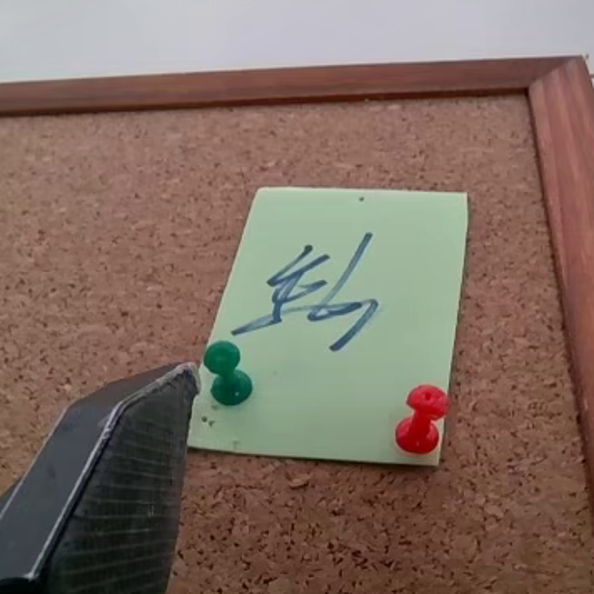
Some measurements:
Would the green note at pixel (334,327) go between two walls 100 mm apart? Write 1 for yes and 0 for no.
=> 1
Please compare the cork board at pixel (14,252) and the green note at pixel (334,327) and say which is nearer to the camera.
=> The green note, by the look of it.
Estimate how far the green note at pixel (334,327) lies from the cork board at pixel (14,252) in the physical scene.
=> It comes to 0.087 m.
